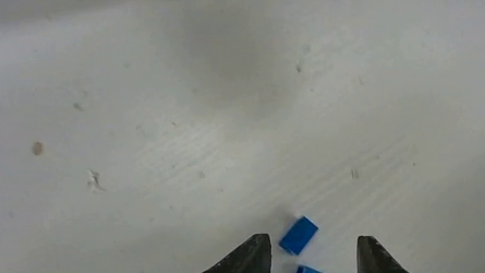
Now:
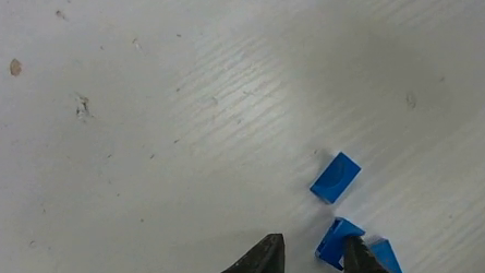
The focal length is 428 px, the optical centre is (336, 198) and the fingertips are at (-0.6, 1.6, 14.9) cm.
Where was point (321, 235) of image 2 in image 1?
out of view
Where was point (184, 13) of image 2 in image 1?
[179, 106]
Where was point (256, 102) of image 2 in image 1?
[236, 175]
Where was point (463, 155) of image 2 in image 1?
[395, 215]
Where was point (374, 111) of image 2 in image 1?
[327, 183]
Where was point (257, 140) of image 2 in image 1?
[236, 205]
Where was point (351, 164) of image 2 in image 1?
[310, 224]
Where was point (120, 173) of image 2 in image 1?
[124, 233]
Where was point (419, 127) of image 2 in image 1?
[361, 194]
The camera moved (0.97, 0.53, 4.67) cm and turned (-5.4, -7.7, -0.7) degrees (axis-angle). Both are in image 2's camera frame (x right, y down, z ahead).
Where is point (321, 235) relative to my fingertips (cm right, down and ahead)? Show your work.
In image 1: out of view, so can't triangulate
Depth by eye ~ 16.0 cm
Right of the camera = (x - centre x) * depth / focal length = (321 - 336) * 16.0 / 428 = -0.6 cm
Down from the camera = (y - centre y) * depth / focal length = (235 - 198) * 16.0 / 428 = 1.4 cm
From the fingertips = (right, down, depth) - fingertips = (-0.6, 1.4, 16.0) - (-0.6, 1.6, 14.9) = (0.0, -0.2, 1.1) cm
Would the fingertips close on that exact spot? maybe
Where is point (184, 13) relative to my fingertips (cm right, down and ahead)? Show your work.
In image 1: (179, 106)
Lens distortion: small
With the camera's turn undone = (179, 106) rotated by (5.4, 7.7, 0.7) degrees = (240, 66)
Shift in x = 240 - 184 = 56 px
Pixels from centre = 240 - 336 = -96 px
Depth = (focal length * move right - pixels from centre * move ahead) / shift = (428 * 0.97 - (-96) * 4.67) / 56 = (415.16 - (-448.32)) / 56 = 863.48 / 56 = 15.4 cm
Right of the camera = (x - centre x) * depth / focal length = (184 - 336) * 15.4 / 428 = -5.5 cm
Down from the camera = (y - centre y) * depth / focal length = (13 - 198) * 15.4 / 428 = -6.7 cm
From the fingertips = (right, down, depth) - fingertips = (-5.5, -6.7, 15.4) - (-0.6, 1.6, 14.9) = (-4.9, -8.3, 0.5) cm
Would the fingertips close on that exact spot? no
